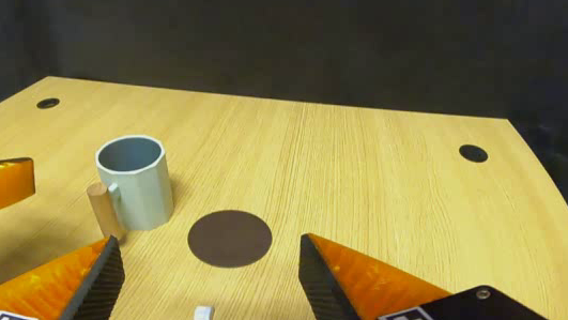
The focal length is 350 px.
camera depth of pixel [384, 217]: 37.5 centimetres
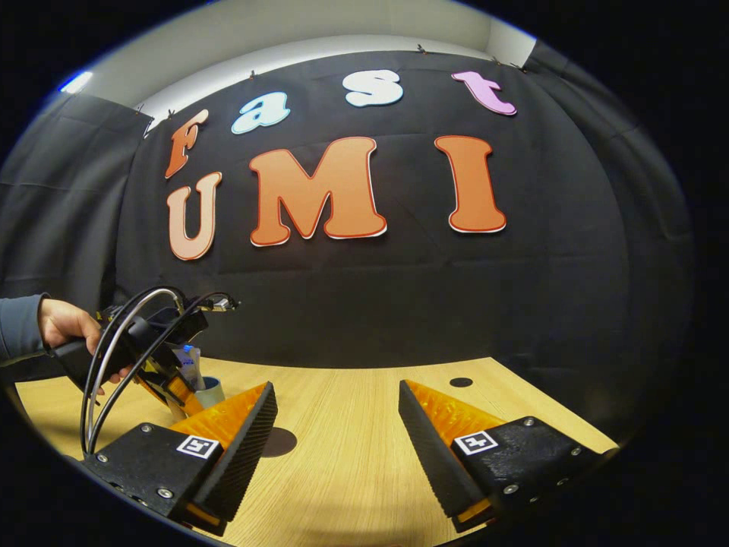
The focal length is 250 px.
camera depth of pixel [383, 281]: 55.0 centimetres
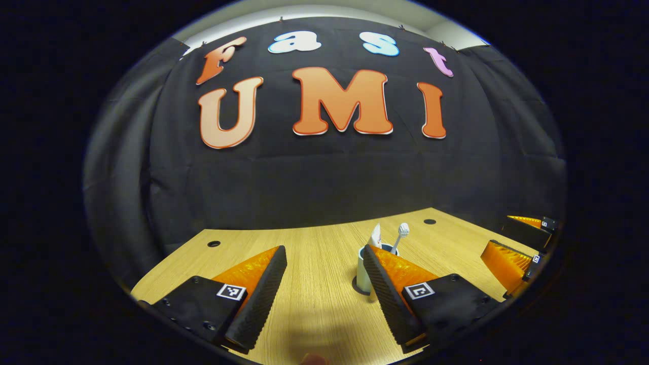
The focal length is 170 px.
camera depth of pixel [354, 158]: 46.4 centimetres
